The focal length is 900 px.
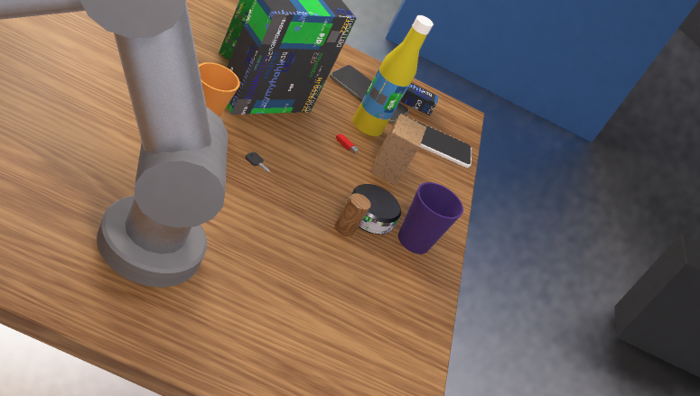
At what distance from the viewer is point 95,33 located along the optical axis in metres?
1.491

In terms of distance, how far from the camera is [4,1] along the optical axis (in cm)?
87.3

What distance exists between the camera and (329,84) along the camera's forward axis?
1.679 m

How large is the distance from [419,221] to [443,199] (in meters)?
0.070

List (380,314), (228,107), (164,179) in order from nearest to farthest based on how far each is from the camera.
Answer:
(164,179)
(380,314)
(228,107)

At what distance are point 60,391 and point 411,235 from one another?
32.03 inches

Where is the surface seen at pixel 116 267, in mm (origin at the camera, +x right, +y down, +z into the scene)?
(-292, 87, 1130)

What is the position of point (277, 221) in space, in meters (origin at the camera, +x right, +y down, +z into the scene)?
(-0.107, 0.035, 1.338)

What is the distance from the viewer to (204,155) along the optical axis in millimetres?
1048

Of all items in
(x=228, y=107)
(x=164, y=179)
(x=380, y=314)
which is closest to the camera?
(x=164, y=179)

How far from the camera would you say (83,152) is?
1.274m

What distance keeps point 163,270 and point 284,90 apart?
18.96 inches

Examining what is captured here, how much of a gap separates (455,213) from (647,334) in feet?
4.681

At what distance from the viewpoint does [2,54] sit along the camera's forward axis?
4.448ft

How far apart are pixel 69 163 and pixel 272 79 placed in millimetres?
374

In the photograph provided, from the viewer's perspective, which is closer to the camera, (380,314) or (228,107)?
(380,314)

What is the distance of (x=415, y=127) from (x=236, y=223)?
0.383 metres

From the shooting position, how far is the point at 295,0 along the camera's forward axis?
1423 millimetres

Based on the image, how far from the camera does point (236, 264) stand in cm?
123.7

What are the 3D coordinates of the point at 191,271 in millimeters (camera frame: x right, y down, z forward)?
(-205, 96, 1167)

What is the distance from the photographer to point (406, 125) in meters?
1.507
